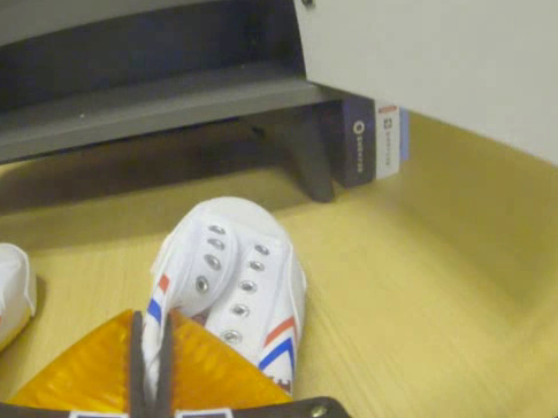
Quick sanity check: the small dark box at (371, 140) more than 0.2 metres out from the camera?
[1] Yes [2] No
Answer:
1
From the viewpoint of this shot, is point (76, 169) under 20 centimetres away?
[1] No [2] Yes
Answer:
1
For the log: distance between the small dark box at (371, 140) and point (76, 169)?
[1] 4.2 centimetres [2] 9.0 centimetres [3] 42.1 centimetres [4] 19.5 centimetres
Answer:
3
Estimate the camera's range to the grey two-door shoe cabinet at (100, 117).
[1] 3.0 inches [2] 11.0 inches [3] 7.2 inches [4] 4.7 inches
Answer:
2
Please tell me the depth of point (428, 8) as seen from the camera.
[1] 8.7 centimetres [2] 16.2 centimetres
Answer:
2
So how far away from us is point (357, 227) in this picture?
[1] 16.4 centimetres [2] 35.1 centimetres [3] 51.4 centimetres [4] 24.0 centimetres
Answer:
2
